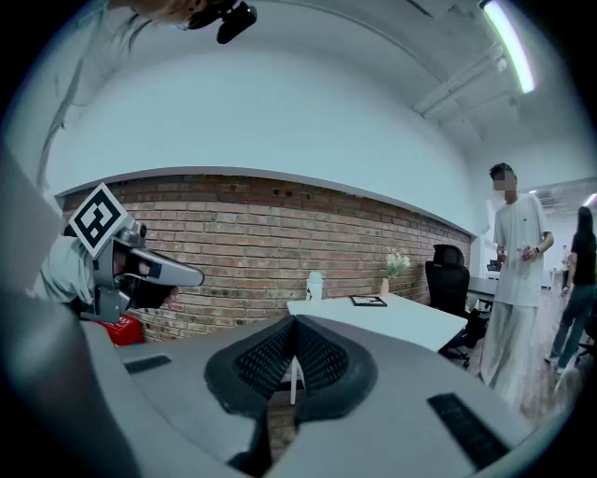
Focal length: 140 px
Q1. How far is it from the surface at x=288, y=150 over to the surface at x=373, y=314 (m)? Digits only.
A1. 0.939

Q2. What's the depth of the surface at x=288, y=150 in this frame (m)? Digits only.
A2. 0.654

Q3. distance from camera to the surface at x=208, y=267 (m)? Digits only.
A3. 0.679

Q4. Tell me the distance from the viewpoint to the surface at x=373, y=314. Report lengths in m. Digits only.
A4. 0.615

